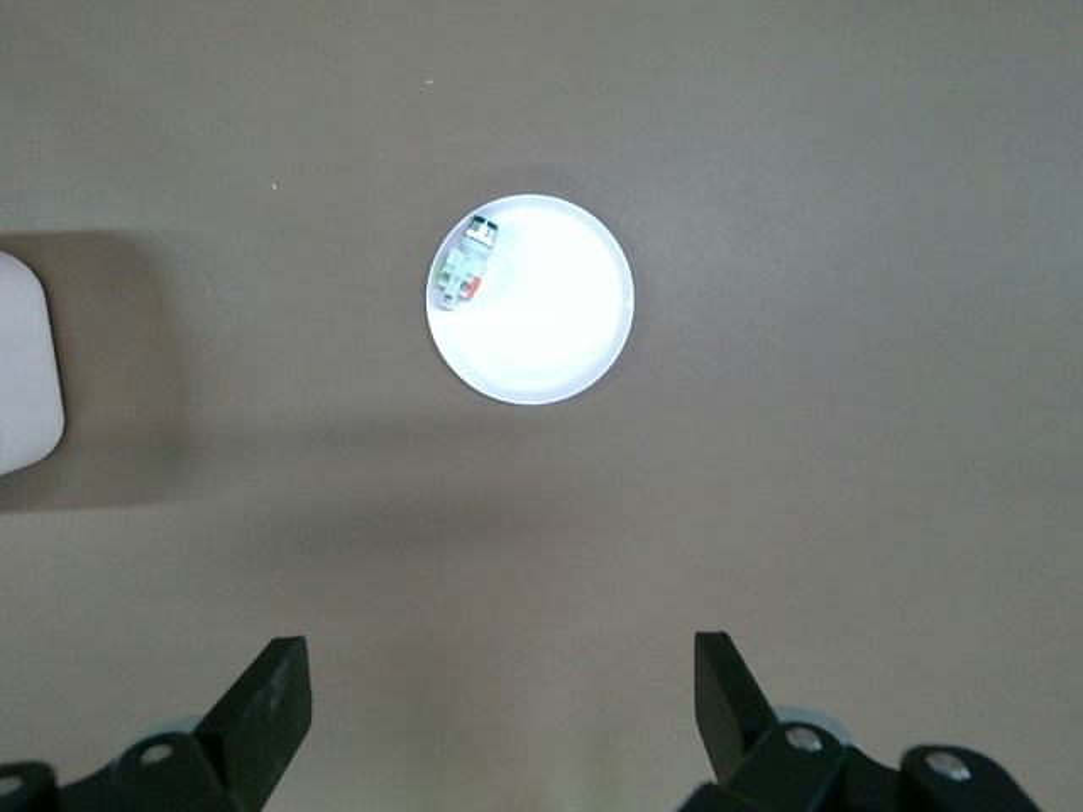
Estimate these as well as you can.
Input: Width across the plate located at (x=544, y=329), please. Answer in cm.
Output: 18.4
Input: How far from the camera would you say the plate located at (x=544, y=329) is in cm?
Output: 59.7
